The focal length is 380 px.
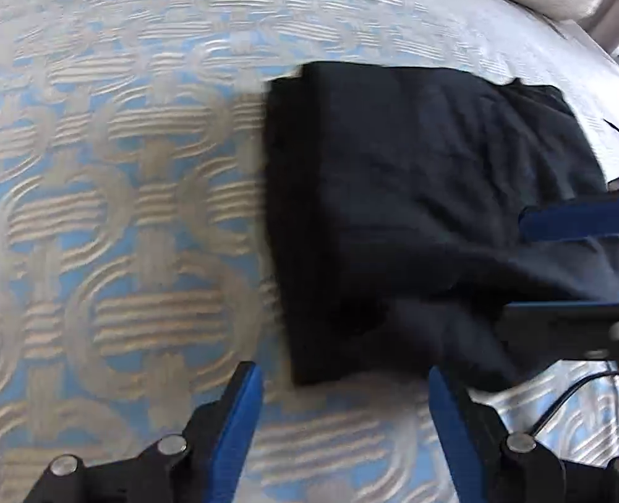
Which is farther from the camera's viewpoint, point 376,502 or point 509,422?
point 509,422

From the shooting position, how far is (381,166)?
0.156 m

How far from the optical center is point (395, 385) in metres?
0.158

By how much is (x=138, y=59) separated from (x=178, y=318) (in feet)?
0.631

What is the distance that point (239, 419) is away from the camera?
93 millimetres

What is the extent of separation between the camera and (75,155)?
0.581 ft

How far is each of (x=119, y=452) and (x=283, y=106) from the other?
7.41 inches

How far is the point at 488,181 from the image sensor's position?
0.164m

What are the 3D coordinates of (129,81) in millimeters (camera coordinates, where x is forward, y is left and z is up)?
(213, 119, 112)

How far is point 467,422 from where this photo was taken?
3.22 inches

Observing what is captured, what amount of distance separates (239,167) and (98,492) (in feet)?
0.544

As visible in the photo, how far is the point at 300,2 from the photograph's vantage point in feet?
1.053

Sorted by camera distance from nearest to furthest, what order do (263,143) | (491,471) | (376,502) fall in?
(491,471) → (376,502) → (263,143)

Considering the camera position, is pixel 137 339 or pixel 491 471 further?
pixel 137 339

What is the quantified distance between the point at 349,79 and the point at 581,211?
0.409 feet

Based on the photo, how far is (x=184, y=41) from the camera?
24.6cm

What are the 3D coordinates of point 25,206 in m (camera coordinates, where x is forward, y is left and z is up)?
(0.155, 0.148, 0.026)

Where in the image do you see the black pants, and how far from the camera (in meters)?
[422,208], 0.152 meters
